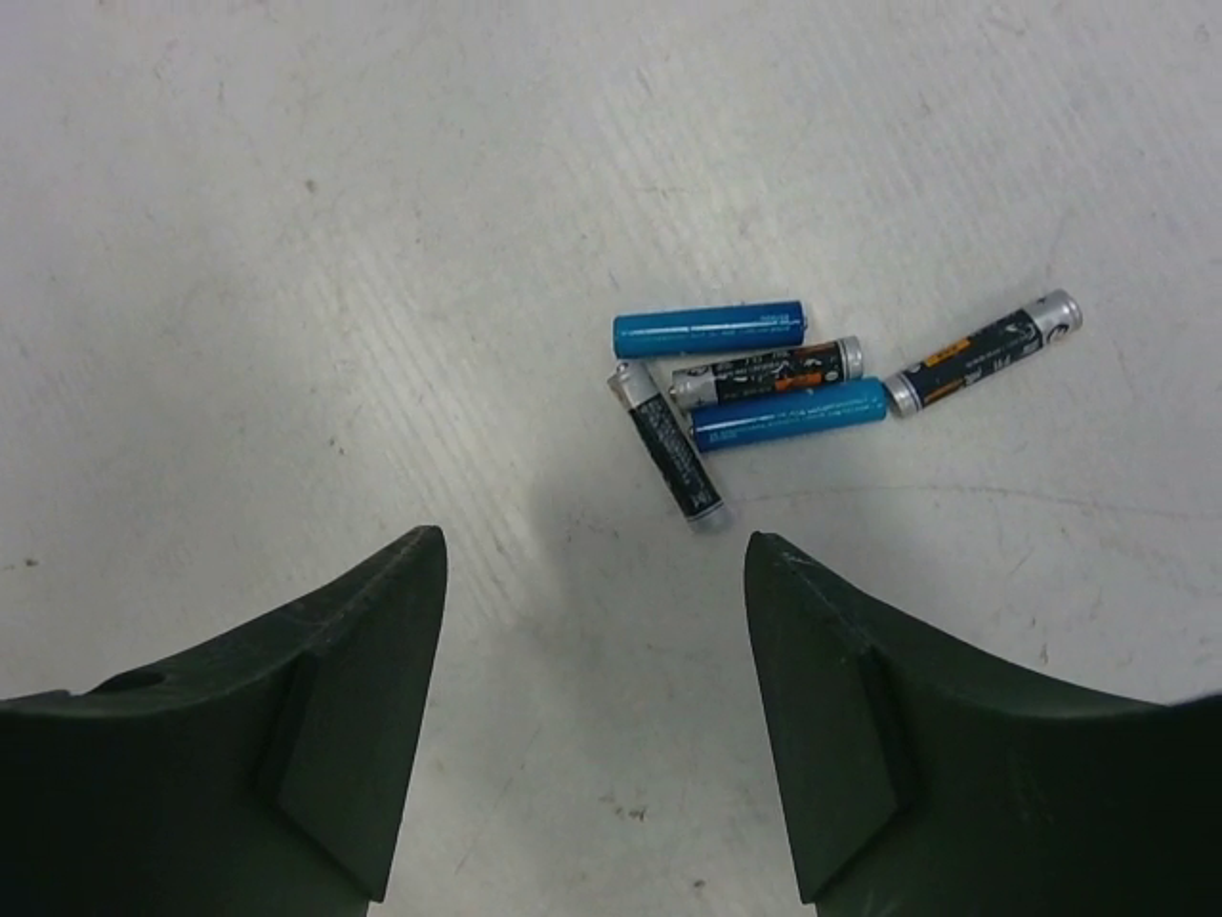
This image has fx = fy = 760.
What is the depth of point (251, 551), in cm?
20.1
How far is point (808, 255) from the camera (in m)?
0.173
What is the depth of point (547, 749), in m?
0.193
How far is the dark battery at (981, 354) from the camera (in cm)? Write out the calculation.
Real size ≈ 4.2 cm
Edges: (892, 400), (1078, 305)
Size in pixels = √((1078 - 892)² + (400 - 305)²) = 209 px
Distance = focal length × real size / size in pixels = 760 × 4.2 / 209 = 15.3 cm
